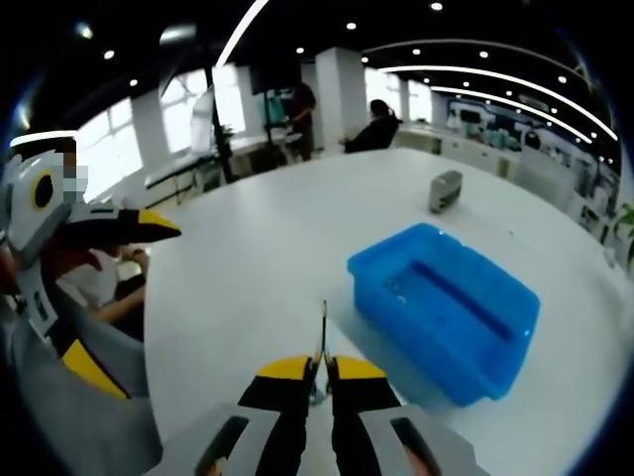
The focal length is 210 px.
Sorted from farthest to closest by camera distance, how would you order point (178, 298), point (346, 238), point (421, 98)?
point (421, 98)
point (346, 238)
point (178, 298)

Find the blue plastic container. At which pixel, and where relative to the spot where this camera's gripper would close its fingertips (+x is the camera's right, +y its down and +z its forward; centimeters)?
(406, 332), offset (6.7, 0.4, 2.8)

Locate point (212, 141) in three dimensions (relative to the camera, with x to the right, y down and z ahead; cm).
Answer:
(-33.6, -34.9, 52.8)

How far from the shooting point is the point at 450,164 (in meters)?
0.70

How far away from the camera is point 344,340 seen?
182mm

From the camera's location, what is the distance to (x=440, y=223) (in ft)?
1.09

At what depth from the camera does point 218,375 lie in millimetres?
154

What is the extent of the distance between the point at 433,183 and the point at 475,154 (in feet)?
7.30

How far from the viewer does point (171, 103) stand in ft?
6.90

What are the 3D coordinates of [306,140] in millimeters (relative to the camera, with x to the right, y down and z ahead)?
(-149, -1255, 2104)

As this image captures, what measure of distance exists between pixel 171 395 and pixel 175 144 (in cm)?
381.2

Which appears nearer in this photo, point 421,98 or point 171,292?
point 171,292

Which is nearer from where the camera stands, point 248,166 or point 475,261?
point 475,261

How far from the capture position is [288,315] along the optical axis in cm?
20.9

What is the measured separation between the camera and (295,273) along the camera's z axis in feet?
0.86

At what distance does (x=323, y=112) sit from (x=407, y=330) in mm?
4034

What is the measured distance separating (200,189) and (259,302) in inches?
76.11

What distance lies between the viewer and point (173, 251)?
331mm
